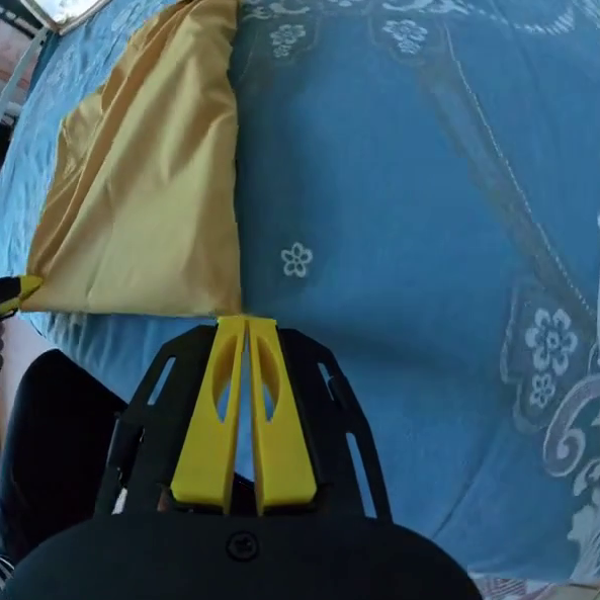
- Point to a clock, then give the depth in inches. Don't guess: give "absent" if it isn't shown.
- absent
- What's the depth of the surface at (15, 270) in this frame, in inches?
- Around 13.5 in
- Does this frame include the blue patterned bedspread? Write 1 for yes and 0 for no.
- 1
